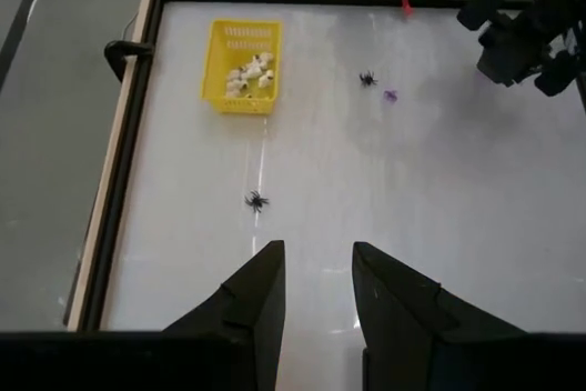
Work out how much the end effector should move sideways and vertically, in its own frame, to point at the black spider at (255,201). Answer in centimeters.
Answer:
5.7cm left / 13.3cm down
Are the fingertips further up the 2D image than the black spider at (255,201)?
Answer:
No
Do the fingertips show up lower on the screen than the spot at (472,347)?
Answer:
No
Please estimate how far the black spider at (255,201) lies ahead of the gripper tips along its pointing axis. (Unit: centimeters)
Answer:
About 39.4cm
